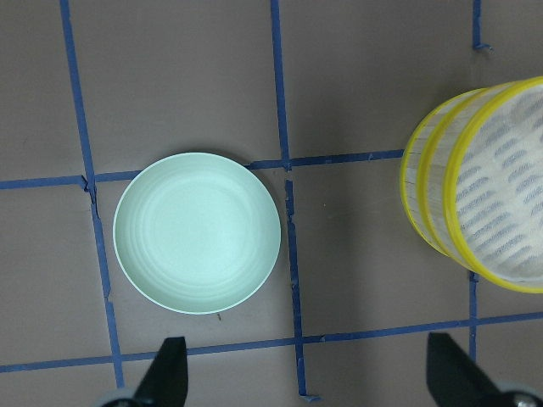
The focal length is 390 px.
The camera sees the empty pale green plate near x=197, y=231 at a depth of 0.494 m.
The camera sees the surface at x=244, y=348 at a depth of 0.526 m.
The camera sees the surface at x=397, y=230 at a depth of 0.513 m.
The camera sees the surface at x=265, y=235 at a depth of 0.494 m.
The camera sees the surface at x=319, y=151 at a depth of 0.490 m.
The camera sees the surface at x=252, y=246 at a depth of 0.499 m.
